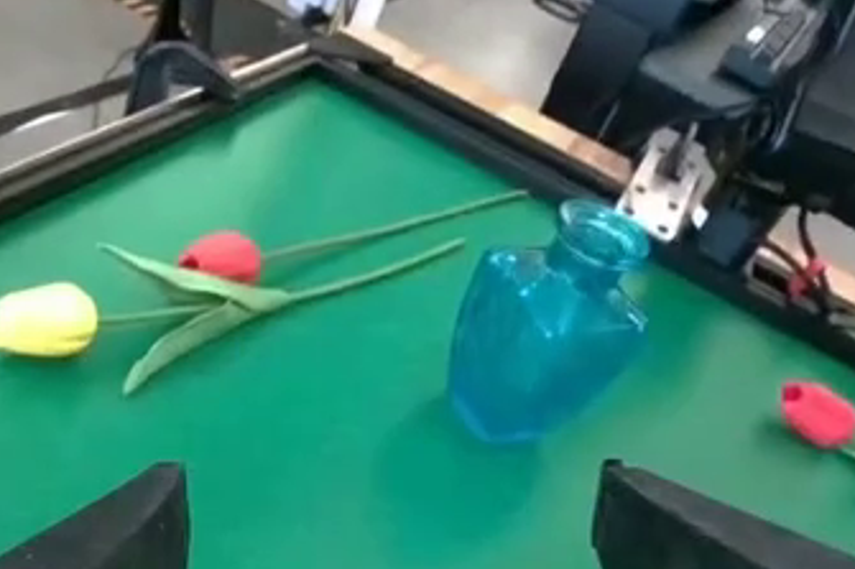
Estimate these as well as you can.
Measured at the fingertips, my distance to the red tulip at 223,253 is 0.356 m.
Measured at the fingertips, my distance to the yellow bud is 0.299 m.
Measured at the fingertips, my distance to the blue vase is 0.284 m.
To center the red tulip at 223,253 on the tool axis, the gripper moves 0.069 m left and 0.047 m down.
